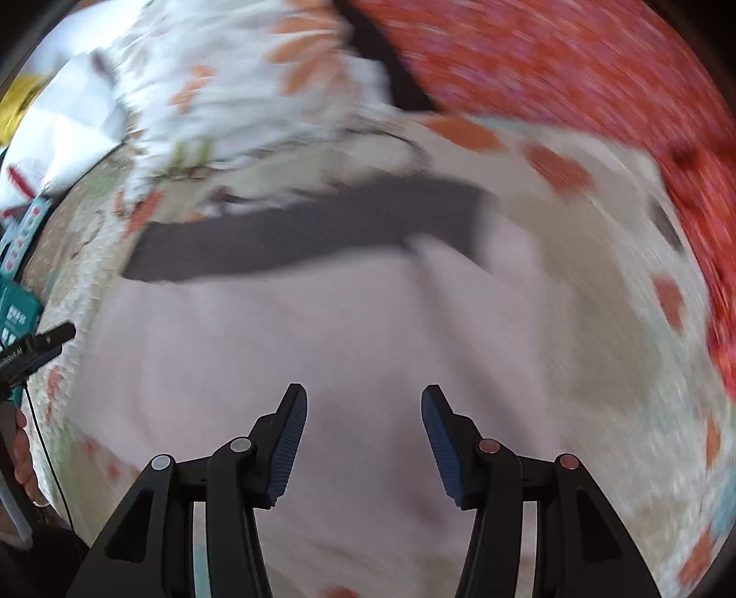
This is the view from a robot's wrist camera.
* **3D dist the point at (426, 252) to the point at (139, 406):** 27 cm
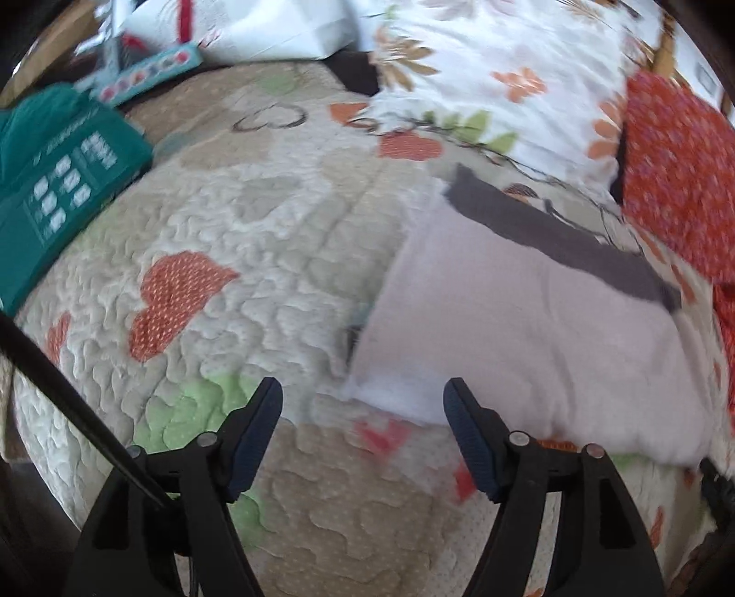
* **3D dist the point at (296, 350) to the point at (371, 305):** 6 cm
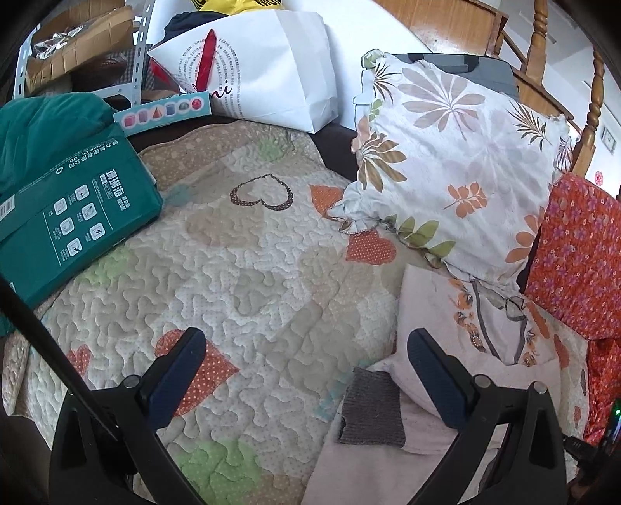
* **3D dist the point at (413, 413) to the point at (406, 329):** 10 cm
